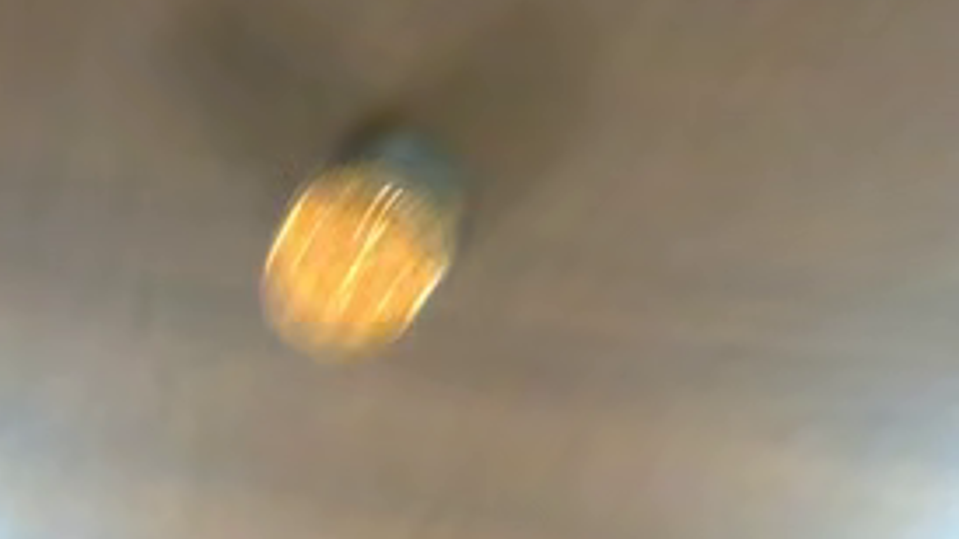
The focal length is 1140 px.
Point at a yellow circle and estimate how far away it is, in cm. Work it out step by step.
Pixel: (369, 236)
Edge pixels: (284, 220), (417, 306)
Size in pixels = sqrt((417 - 284)^2 + (306 - 220)^2) = 158 px
Real size ≈ 3.7 cm
Distance from the camera = focal length * real size / size in pixels = 1140 * 3.7 / 158 = 26.7 cm
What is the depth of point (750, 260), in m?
0.318
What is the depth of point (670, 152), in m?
0.312
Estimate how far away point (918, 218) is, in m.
0.312
